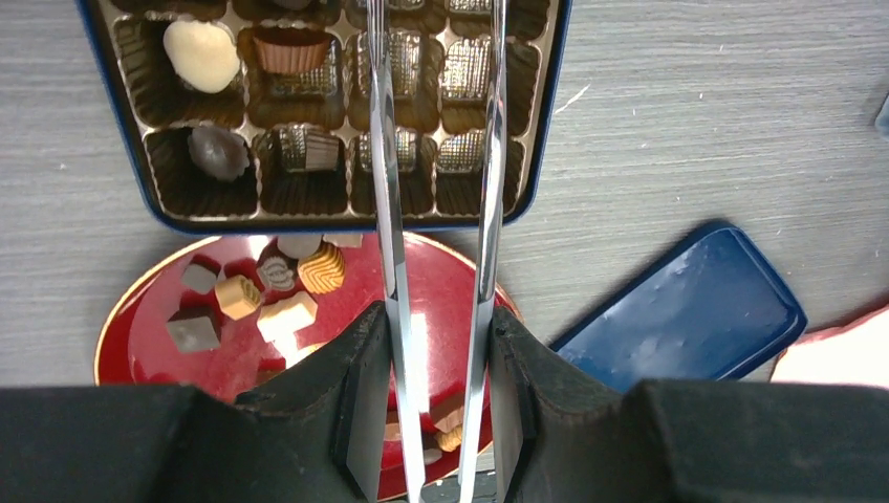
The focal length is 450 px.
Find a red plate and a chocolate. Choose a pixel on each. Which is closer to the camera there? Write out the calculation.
Red plate: at (139, 358), depth ≈ 31.7 cm
Chocolate: at (193, 327), depth ≈ 28.6 cm
Comparison: 28.6 < 31.7
Closer: chocolate
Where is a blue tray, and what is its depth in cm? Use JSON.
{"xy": [701, 320], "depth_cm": 38.6}
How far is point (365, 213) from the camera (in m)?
0.23
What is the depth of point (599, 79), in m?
0.26
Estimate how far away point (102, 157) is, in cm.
24.1
